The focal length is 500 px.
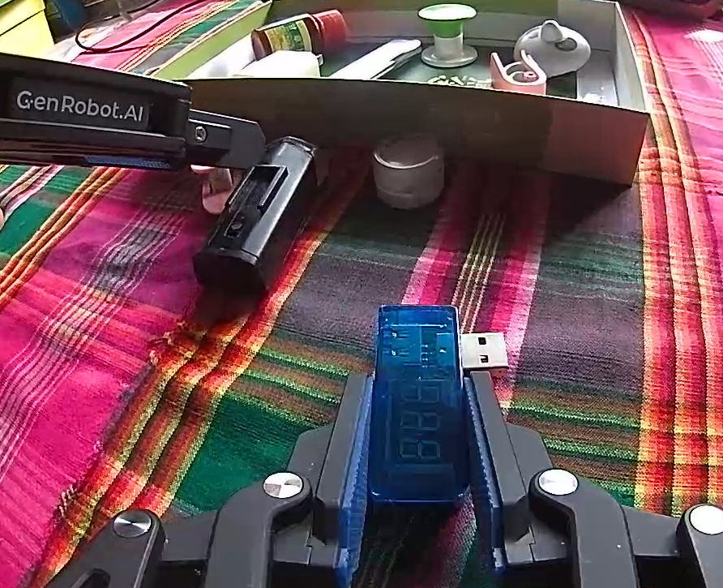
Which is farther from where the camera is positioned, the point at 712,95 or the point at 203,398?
the point at 712,95

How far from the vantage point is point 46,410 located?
144mm

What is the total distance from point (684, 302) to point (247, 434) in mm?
140

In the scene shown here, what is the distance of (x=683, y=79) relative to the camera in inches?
9.58

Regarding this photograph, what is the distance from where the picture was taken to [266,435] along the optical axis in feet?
0.430

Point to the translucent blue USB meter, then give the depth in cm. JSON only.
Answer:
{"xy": [418, 409], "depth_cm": 11.1}

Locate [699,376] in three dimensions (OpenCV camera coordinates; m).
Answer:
(0.096, 0.026, 0.119)

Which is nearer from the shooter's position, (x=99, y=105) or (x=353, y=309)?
(x=99, y=105)

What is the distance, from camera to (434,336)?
0.123 meters

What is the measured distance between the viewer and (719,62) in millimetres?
260

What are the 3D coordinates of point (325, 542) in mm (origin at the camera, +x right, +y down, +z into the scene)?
(-6, 39, 71)

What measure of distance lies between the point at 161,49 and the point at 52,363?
1.110 ft

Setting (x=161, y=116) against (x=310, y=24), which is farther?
(x=310, y=24)

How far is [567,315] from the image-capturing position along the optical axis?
143mm

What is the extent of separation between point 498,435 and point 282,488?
0.132 feet

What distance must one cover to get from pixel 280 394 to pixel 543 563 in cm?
9.2

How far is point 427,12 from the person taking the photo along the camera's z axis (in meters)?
0.254

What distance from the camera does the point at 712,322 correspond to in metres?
0.130
